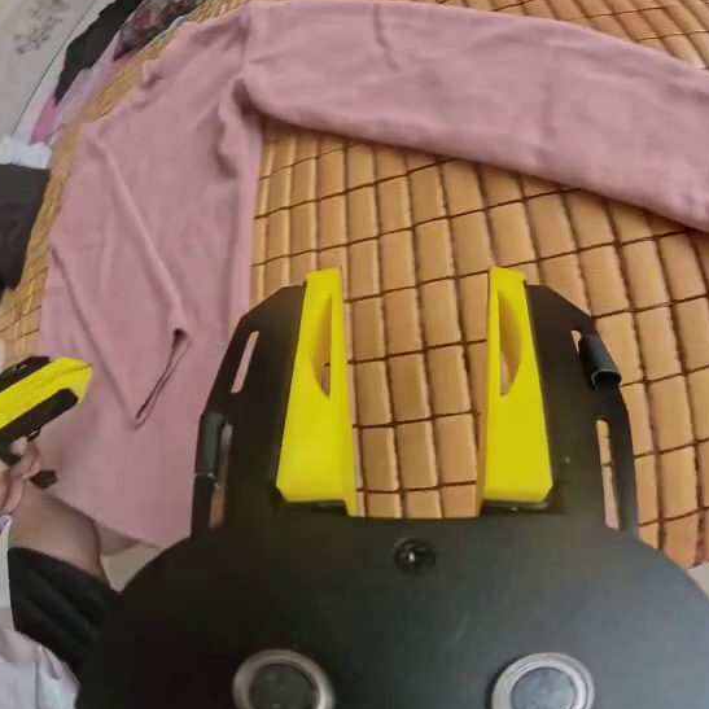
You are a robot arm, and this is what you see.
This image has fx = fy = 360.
Where along the depth axis is point (708, 425), counting from the camera?

14.2 cm

Where along the depth axis is point (205, 224), counting from the camera?

34.1 cm

Where along the depth axis is point (424, 252), counting from the camera?

22.5 cm

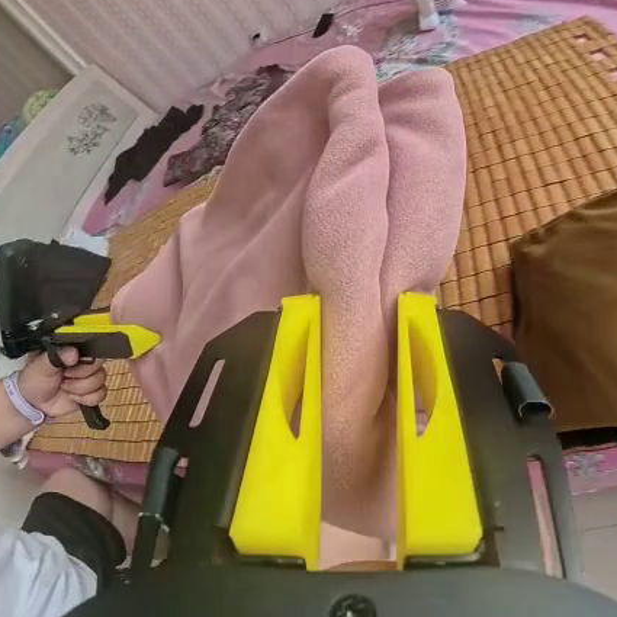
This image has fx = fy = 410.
Where along the depth axis is point (87, 76), counting from the camera?

202.4 cm

Where along the depth axis is point (270, 32), counting from the camera?

188.9 cm

Where along the depth axis is point (227, 15), counting from the camera?

181.5 cm

